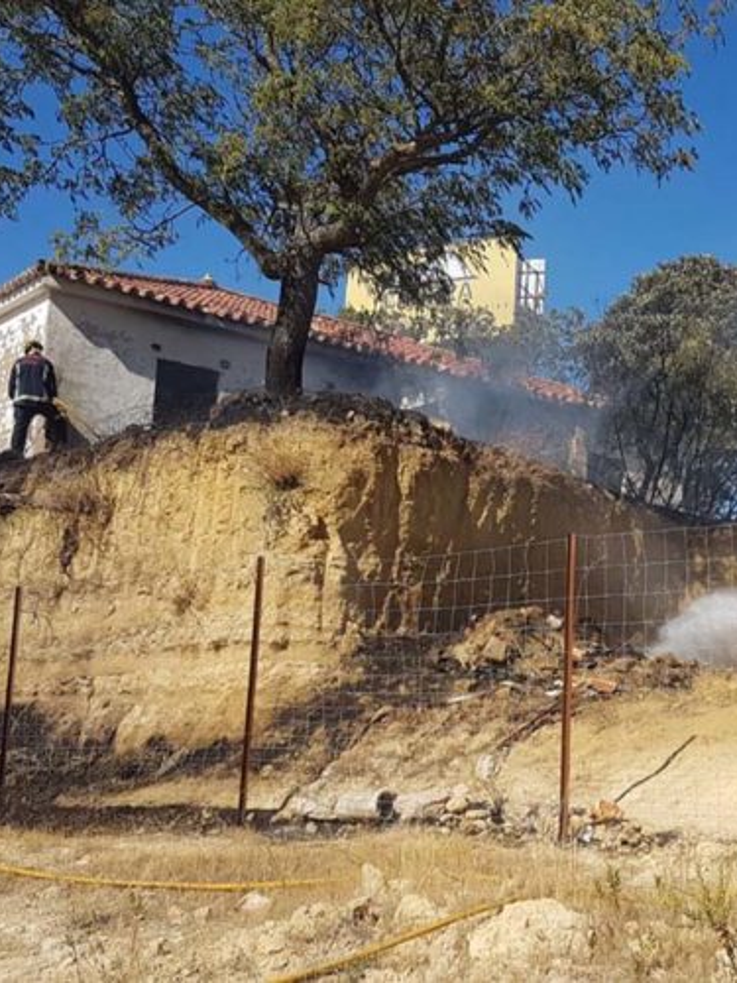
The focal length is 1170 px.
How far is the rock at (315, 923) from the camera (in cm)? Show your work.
Edges: (287, 925), (337, 912)
Real span ≈ 24.9 cm
Apparent span = √((337 - 287)² + (925 - 912)²) = 52 px
Distance = focal length · real span / apparent span = 1170 · 24.9 / 52 = 560.2 cm
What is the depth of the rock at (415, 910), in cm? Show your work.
Edges: (392, 915), (442, 909)
Real span ≈ 24.2 cm
Apparent span = √((442 - 392)² + (915 - 909)²) = 50 px
Distance = focal length · real span / apparent span = 1170 · 24.2 / 50 = 566.3 cm
